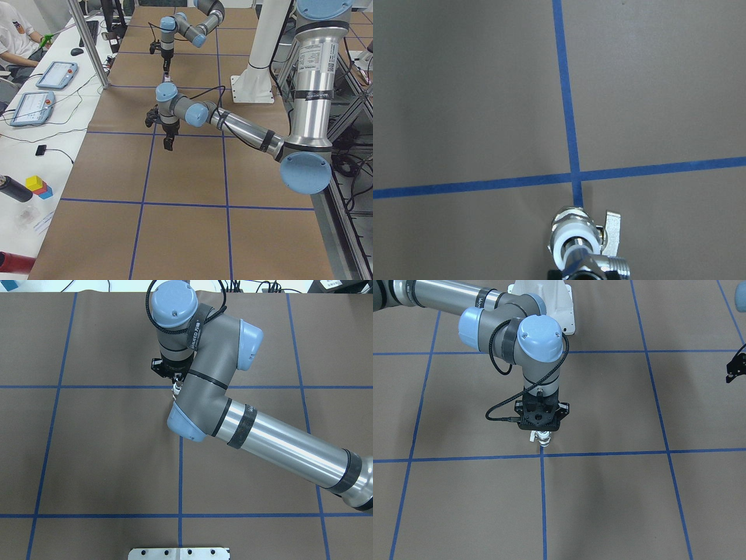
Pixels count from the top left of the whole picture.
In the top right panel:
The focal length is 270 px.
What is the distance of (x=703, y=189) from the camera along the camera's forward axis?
28.8cm

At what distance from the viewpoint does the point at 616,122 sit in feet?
0.967

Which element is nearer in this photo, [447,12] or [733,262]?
[733,262]

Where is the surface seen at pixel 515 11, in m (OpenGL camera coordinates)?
(-0.049, 0.145, -0.305)

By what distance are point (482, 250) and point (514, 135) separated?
12.7cm

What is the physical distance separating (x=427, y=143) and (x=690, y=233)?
29.9 centimetres

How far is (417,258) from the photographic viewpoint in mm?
287

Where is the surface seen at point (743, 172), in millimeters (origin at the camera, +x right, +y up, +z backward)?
(199, -35, -289)

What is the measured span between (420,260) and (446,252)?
1.18 inches

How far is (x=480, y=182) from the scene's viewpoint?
29.2 centimetres

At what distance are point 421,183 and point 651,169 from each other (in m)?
0.249

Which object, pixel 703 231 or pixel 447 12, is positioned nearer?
pixel 703 231

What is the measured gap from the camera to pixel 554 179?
0.955 feet

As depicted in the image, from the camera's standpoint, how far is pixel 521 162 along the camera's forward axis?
29.3 cm

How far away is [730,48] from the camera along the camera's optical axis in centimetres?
29.9

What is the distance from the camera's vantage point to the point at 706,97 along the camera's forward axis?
0.295m
